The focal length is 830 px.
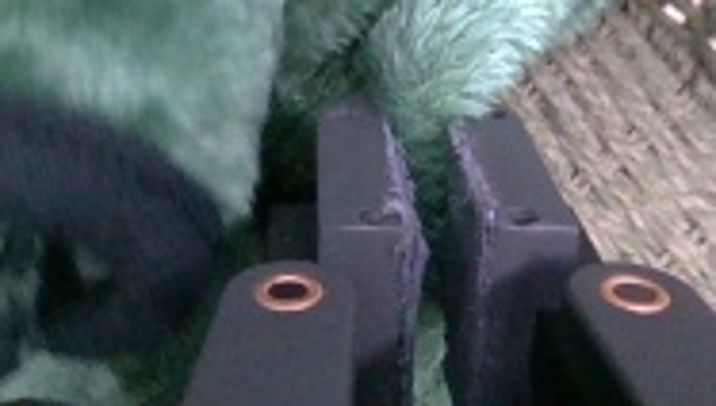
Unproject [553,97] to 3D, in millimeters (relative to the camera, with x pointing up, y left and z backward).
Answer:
(26, -48, -204)

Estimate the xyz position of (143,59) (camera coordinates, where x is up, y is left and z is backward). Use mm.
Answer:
(15, 23, -87)

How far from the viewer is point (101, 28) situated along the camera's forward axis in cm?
8.6

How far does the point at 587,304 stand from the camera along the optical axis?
0.073 metres

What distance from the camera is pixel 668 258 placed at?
0.658 feet

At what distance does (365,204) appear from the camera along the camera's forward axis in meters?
0.083

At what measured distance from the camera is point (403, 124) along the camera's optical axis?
0.101 m

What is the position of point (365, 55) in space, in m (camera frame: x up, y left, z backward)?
(0.019, -0.001, -0.106)

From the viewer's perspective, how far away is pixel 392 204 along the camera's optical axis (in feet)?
0.272

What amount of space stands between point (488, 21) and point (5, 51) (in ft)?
0.176

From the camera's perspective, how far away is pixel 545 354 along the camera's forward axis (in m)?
0.080

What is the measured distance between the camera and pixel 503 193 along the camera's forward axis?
8.4 centimetres

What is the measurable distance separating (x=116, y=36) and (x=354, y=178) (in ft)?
0.097

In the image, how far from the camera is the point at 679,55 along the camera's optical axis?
204 millimetres
